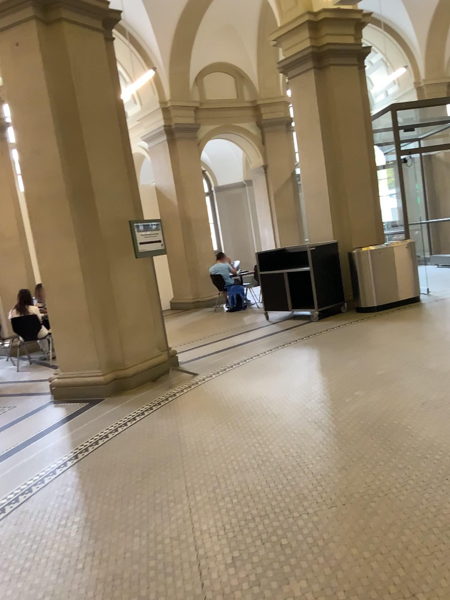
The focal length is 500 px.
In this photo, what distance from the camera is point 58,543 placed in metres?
2.67

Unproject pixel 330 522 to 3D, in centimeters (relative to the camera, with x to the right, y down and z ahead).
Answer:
(51, 110, 246)

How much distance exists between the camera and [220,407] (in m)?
4.43

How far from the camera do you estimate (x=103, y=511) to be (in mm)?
2930

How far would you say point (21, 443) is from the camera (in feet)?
13.9

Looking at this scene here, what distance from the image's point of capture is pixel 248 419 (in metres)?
4.04

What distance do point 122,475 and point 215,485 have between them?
0.72m

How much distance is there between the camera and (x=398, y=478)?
276cm

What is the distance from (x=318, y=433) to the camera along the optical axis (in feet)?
11.6

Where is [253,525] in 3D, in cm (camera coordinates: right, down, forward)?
(14, 115, 255)

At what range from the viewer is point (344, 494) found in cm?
269

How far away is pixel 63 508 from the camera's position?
304cm

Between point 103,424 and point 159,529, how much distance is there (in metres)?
1.90

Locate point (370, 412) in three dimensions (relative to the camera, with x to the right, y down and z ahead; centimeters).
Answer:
(108, 86, 375)

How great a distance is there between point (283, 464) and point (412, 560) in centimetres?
113
